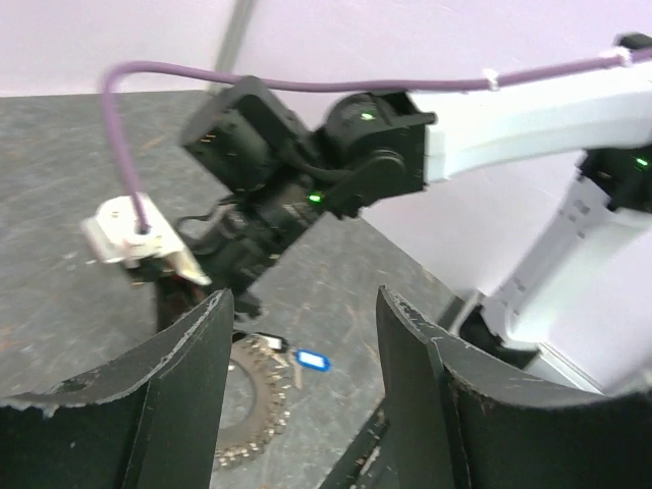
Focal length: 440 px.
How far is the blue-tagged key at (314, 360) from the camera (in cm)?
56.6
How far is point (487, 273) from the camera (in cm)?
82.7
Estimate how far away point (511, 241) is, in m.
0.79
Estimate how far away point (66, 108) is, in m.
0.71
